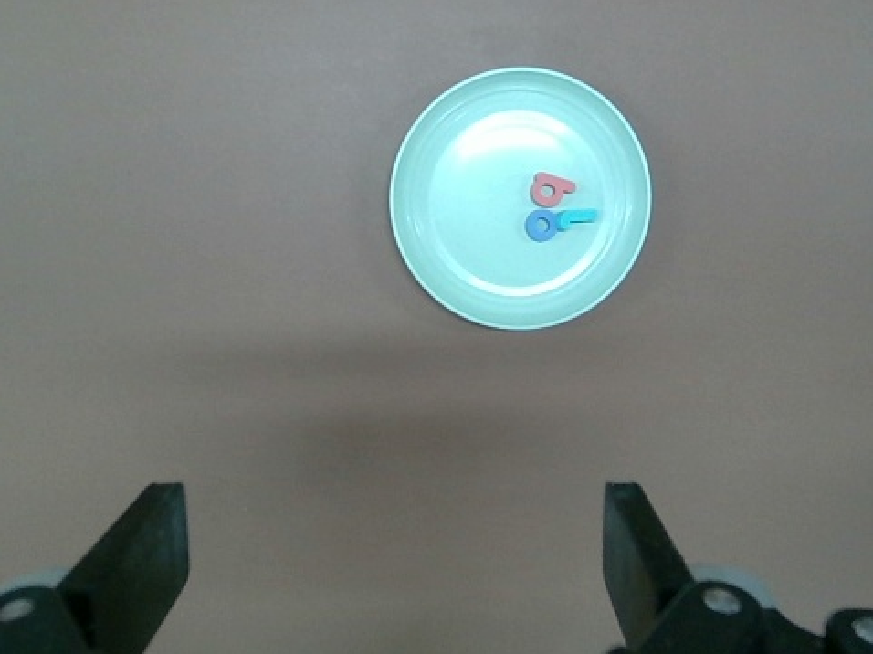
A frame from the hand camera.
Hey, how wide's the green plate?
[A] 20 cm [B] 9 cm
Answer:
A
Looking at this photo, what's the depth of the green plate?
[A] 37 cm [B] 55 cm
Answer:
B
